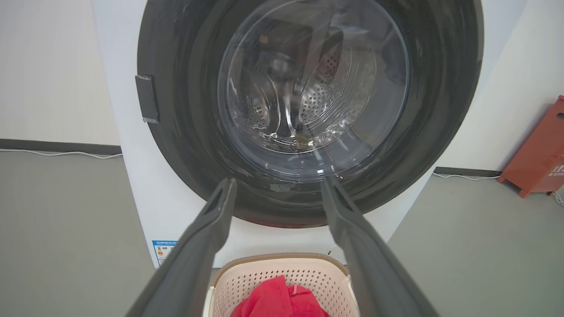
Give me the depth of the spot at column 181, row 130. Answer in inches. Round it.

About 13 in.

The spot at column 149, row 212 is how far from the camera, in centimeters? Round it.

About 43 cm.

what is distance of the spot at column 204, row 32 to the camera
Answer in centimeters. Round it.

About 27 cm.

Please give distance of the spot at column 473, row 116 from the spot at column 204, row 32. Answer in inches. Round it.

About 44 in.

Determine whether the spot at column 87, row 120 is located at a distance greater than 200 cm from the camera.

No.

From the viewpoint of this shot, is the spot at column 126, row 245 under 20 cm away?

No.

